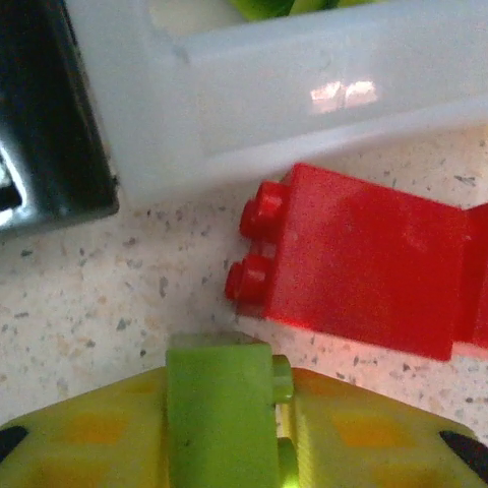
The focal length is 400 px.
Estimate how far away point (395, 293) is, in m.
0.08
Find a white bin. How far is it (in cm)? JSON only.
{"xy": [307, 92], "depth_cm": 7.1}
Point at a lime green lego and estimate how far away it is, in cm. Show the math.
Position in the image: (218, 407)
Opposite edges: (167, 411), (275, 411)
Size in the image = 275 - 167 = 108 px
Physical size ≈ 1.9 cm
Distance from the camera = focal length · physical size / size in the image = 400 · 1.9 / 108 = 7.0 cm
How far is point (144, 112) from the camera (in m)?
0.06
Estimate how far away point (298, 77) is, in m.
0.07
